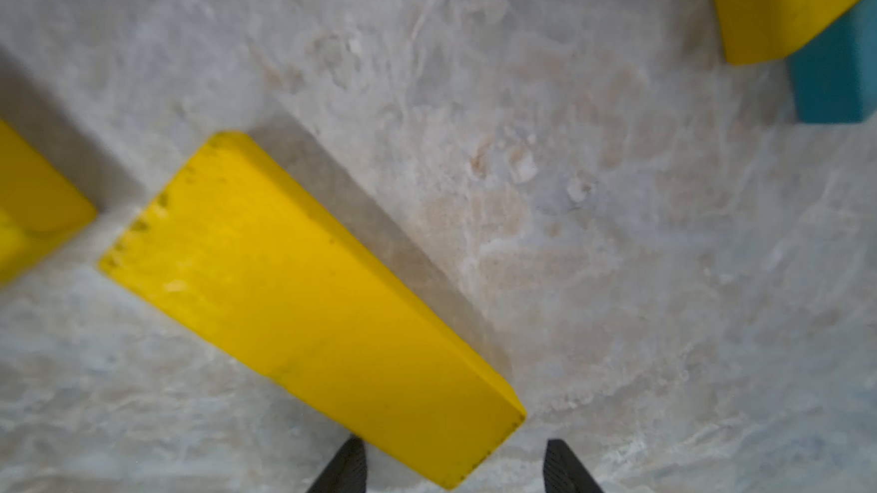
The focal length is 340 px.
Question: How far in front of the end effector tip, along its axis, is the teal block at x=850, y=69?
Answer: 1.3 inches in the pointing direction.

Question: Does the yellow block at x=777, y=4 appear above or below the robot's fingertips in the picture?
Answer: The yellow block at x=777, y=4 appears above the robot's fingertips in the picture.

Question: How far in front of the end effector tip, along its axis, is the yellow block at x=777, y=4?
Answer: 1.0 inches in the pointing direction.

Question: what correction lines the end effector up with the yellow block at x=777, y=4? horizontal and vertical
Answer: Approximately 2.7 inches right and 4.0 inches up.

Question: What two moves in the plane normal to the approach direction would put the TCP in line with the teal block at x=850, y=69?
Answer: Approximately 3.8 inches right and 3.6 inches up.

